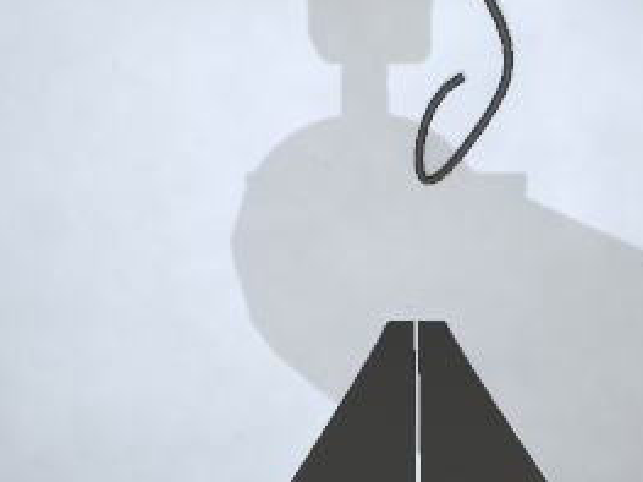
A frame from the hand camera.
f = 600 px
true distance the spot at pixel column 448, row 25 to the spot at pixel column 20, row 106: 29.0 centimetres
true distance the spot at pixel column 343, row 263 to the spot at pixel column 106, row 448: 27.0 centimetres
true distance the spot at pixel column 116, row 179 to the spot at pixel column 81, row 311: 11.4 centimetres
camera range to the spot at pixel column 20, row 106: 43.5 centimetres
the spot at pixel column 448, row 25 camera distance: 35.2 centimetres
